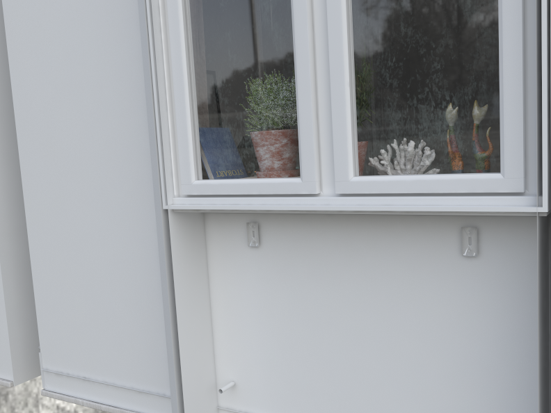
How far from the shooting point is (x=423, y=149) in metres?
1.51

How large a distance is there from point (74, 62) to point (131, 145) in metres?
0.39

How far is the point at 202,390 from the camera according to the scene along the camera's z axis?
203cm

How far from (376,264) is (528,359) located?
46cm

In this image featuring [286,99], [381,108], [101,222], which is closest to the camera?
[381,108]

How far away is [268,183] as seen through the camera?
172 centimetres

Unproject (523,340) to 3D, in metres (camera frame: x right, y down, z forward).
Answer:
(0.62, 0.34, 1.55)

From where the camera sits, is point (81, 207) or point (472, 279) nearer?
point (472, 279)

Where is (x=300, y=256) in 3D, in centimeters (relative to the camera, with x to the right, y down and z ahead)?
(8, 15, 186)

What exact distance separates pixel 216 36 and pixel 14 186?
140 cm

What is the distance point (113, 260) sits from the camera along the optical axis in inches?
89.7

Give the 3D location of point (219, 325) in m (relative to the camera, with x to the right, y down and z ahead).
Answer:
(-0.19, 0.40, 2.05)

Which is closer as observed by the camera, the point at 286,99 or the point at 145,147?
the point at 286,99

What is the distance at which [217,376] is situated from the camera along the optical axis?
2.08m

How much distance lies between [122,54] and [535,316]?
60.6 inches

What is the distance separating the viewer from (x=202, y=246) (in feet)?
6.64

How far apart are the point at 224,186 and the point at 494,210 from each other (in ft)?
2.52

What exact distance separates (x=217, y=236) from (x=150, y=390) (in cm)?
69

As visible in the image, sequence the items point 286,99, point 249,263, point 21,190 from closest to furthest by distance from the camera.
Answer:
point 286,99
point 249,263
point 21,190

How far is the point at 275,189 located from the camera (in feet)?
5.62

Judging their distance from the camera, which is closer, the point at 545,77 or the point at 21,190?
the point at 545,77

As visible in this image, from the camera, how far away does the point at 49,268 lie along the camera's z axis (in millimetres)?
2472

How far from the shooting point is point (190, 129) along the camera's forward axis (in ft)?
6.07
